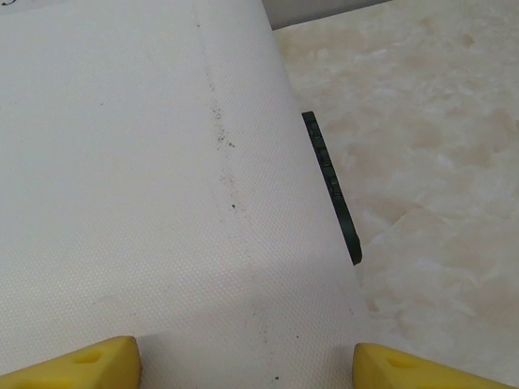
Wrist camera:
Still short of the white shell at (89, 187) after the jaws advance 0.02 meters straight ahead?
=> Yes
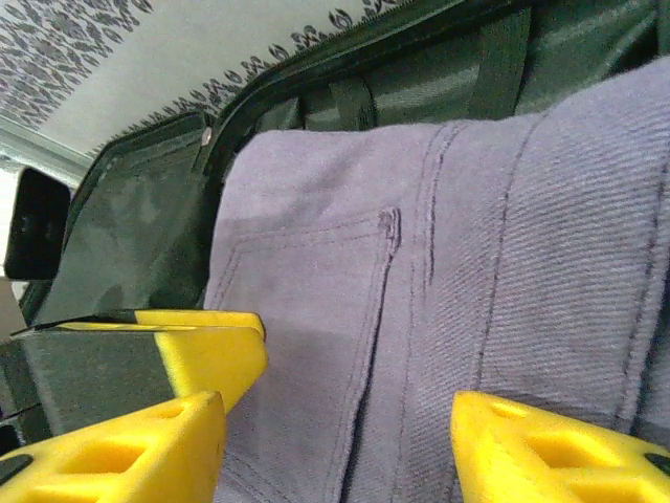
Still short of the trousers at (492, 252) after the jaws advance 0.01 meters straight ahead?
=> Yes
